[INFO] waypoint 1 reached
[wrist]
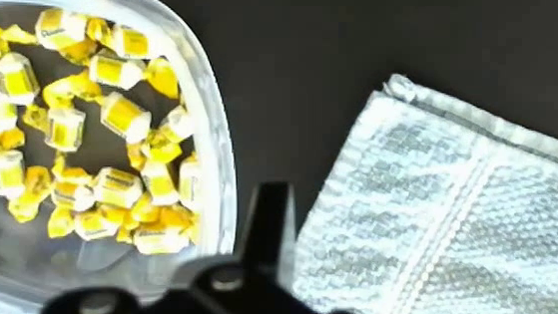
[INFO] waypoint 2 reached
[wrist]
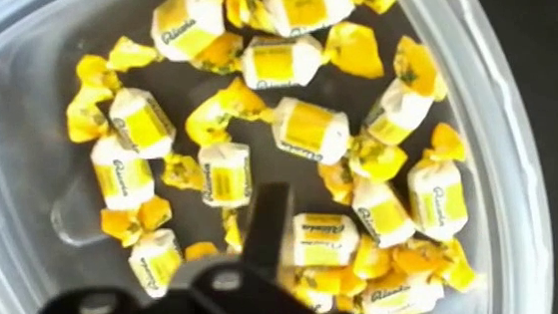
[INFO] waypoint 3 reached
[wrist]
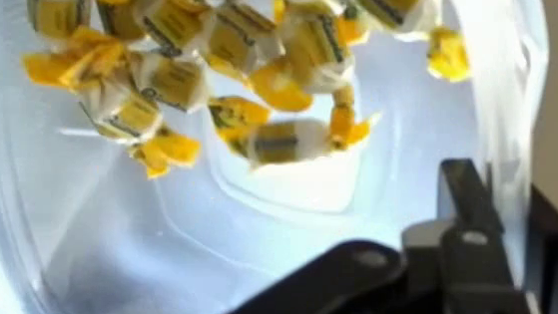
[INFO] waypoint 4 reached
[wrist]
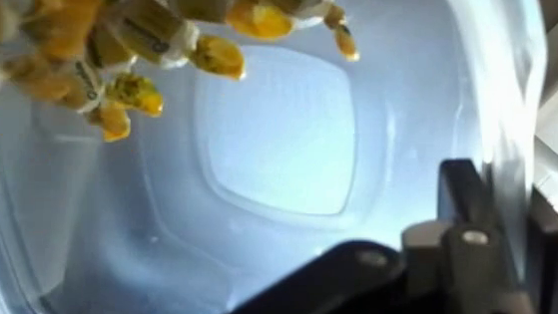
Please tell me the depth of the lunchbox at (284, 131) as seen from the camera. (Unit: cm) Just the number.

22.6

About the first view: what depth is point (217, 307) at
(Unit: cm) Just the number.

11.1

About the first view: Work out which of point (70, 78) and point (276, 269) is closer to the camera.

point (276, 269)

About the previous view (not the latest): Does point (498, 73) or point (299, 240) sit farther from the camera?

point (299, 240)

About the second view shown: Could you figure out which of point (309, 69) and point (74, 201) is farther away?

point (74, 201)

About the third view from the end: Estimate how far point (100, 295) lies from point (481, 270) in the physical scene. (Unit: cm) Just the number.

15.8

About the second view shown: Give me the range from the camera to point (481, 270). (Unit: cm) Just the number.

23.9

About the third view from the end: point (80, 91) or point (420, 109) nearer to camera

point (420, 109)

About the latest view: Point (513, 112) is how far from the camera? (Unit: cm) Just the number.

14.8

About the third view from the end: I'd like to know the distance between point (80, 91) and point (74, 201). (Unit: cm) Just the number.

4.7

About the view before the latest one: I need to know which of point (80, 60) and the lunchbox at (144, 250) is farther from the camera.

lunchbox at (144, 250)

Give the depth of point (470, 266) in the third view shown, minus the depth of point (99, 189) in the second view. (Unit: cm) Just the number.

-15.9

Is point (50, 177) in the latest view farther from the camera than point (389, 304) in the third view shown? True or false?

True.

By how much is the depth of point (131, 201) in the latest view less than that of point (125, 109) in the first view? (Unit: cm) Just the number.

12.5

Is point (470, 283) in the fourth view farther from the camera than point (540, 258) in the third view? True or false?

False.

